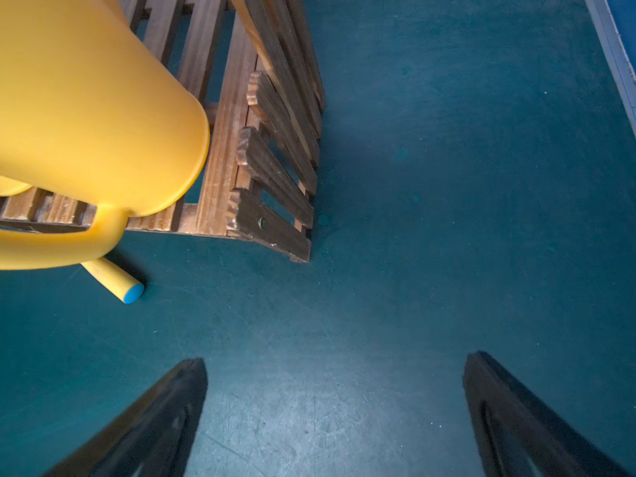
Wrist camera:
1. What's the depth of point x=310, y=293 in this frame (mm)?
303 mm
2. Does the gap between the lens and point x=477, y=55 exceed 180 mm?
yes
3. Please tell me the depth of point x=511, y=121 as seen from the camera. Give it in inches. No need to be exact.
12 in
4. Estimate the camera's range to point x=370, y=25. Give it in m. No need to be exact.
0.36 m
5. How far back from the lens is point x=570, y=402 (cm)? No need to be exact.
24 cm
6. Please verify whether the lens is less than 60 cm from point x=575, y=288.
yes
